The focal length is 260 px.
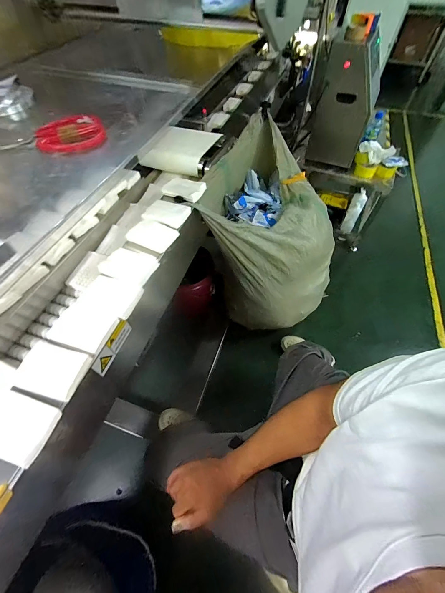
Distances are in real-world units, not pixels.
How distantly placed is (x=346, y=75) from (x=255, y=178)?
65.6 centimetres

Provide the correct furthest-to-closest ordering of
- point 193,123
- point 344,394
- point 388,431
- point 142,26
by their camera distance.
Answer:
point 193,123 > point 142,26 > point 344,394 > point 388,431

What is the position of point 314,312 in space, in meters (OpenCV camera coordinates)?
(0.485, 0.085, 1.346)

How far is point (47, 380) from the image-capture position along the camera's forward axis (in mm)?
396

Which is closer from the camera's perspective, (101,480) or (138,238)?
(138,238)

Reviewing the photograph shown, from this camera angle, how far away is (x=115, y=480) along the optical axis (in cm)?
108.0

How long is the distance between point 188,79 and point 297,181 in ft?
1.71

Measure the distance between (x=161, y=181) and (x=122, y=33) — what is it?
0.37 meters

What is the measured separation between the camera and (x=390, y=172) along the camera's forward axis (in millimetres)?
1427

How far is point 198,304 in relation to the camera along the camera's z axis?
138.0 cm

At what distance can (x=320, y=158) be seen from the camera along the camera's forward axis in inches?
58.36

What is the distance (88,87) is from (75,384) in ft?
2.63

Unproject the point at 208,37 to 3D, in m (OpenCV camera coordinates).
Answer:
(-0.037, -0.708, 0.698)

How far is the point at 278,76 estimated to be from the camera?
1.45m

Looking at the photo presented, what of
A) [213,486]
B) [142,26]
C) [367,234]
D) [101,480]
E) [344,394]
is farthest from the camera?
[367,234]

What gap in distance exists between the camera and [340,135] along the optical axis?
1353mm

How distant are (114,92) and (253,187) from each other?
59.9cm

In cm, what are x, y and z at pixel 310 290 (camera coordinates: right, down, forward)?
(39.4, -2.9, 114.4)

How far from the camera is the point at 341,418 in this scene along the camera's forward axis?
1.156 ft

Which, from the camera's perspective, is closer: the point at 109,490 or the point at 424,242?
the point at 109,490

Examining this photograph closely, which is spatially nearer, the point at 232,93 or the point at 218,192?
the point at 218,192

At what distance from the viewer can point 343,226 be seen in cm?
189.1

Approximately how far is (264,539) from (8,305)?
0.66 m
